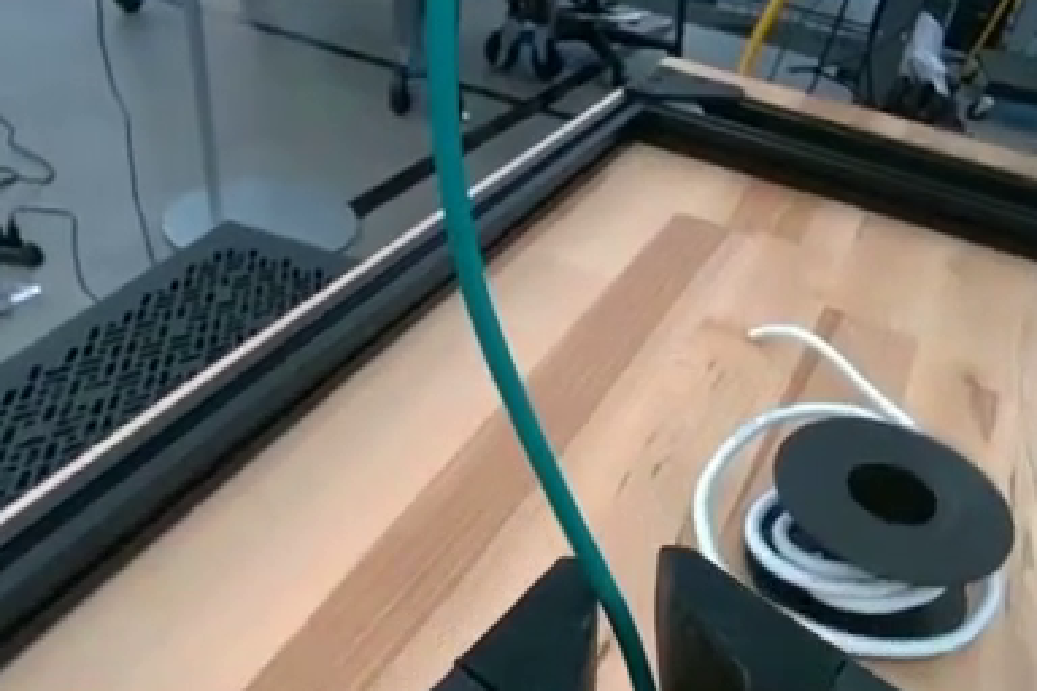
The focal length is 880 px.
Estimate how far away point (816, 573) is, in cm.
24.4
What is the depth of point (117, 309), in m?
0.629
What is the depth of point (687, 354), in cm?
35.0
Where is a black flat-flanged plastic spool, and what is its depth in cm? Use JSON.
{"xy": [897, 506], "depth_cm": 25.6}
